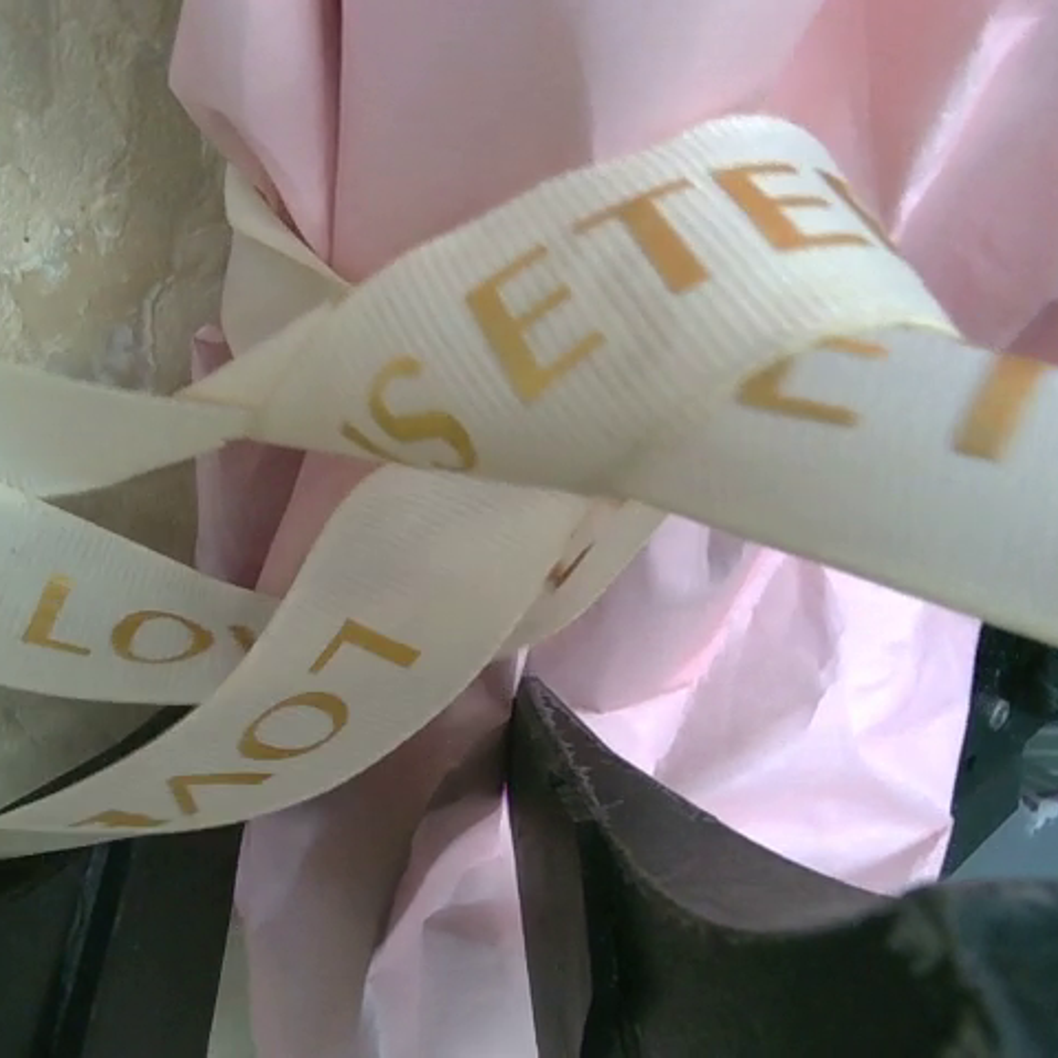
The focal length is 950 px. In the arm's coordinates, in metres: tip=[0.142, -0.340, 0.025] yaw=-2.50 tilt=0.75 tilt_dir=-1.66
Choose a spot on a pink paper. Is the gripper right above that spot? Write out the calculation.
Pink paper: at (382, 104)
Spot straight below the gripper: (375, 692)
Error right in the picture ~ -0.013 m
Error up in the picture ~ 0.081 m
Picture right, in the arm's axes = (cos(yaw), sin(yaw)) = (cos(-2.50), sin(-2.50)) = (-0.801, -0.598)
Picture up, in the arm's axes = (-sin(yaw), cos(yaw)) = (0.598, -0.801)
Move = error right * picture right + error up * picture up = -0.013 * (-0.801, -0.598) + 0.081 * (0.598, -0.801) = (0.059, -0.057) m
Goal = tip + move = (0.142, -0.340) + (0.059, -0.057) = (0.201, -0.397) m
Length of the move = sqrt(0.059**2 + (-0.057)**2) = 0.082 m
Lined up (within 0.02 m)? 0.082 >= 0.02, so no
